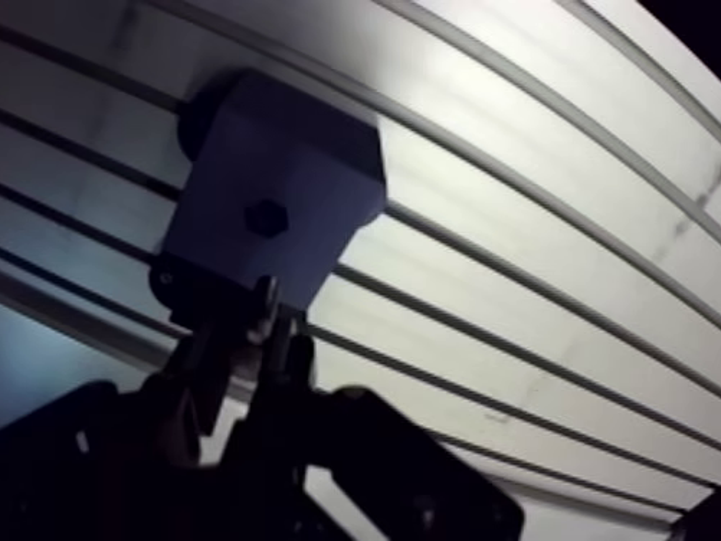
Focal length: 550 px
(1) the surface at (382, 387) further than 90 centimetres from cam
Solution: nope
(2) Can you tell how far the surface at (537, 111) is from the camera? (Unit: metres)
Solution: 0.275 metres
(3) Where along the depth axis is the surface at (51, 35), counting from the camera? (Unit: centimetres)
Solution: 24.5 centimetres
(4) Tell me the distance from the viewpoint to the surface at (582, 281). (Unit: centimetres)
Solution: 33.5 centimetres
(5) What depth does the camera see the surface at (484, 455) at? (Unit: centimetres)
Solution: 43.4 centimetres
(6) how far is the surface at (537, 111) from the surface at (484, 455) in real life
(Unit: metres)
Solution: 0.287 metres
